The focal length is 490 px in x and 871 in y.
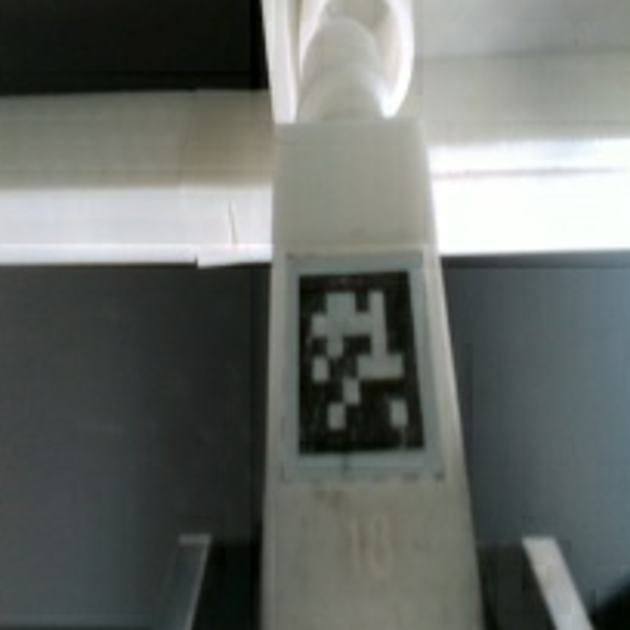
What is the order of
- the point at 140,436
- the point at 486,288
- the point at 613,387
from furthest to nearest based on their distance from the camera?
the point at 140,436 → the point at 613,387 → the point at 486,288

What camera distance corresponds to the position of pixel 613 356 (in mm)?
242

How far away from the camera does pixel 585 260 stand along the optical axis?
215mm

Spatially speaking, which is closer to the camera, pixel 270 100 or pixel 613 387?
pixel 270 100

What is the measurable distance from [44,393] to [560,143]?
268 mm

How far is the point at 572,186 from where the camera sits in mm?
158

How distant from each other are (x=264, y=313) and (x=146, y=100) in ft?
0.269

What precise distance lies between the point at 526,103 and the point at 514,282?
0.243ft

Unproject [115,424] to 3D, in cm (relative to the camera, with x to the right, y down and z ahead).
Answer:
(-11.7, 3.6, 29.1)

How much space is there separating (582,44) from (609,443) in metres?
0.166

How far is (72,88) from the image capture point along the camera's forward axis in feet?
0.607

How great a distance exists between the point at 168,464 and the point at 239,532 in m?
0.065

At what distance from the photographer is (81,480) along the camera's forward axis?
1.057 feet

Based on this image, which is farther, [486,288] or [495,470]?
[495,470]

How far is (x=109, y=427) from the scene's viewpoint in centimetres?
29.2

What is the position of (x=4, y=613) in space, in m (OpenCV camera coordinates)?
(-0.272, 0.147, 0.436)

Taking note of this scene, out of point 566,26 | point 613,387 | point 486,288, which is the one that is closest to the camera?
point 566,26

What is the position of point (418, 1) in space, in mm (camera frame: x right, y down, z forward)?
(34, -58, 160)

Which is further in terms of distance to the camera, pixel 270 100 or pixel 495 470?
pixel 495 470

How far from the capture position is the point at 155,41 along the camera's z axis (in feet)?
0.576

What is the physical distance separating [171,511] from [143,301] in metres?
0.126

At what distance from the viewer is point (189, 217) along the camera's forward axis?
6.72 inches

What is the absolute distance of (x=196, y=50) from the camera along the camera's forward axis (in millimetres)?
176
